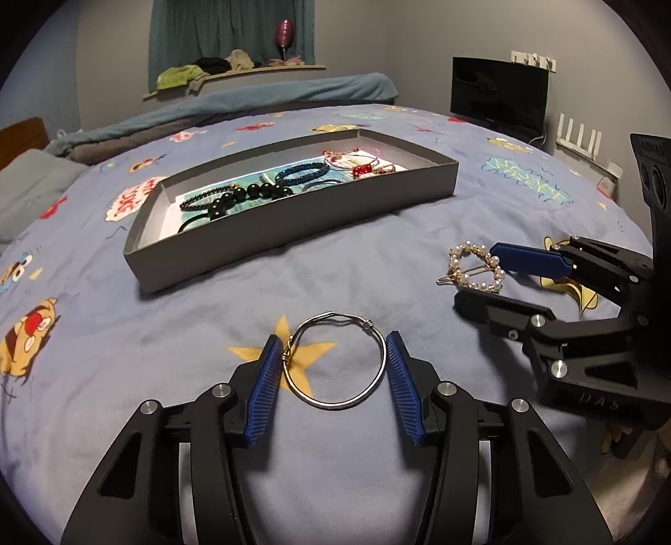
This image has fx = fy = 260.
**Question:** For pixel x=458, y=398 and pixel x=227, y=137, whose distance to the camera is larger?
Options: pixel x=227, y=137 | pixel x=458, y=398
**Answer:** pixel x=227, y=137

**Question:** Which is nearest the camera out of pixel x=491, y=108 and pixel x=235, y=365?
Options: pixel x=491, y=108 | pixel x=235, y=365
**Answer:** pixel x=235, y=365

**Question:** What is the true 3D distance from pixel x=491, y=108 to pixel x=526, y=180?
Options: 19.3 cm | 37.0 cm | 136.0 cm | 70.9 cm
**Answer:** 136.0 cm

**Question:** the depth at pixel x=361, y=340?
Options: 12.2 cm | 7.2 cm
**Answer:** 12.2 cm

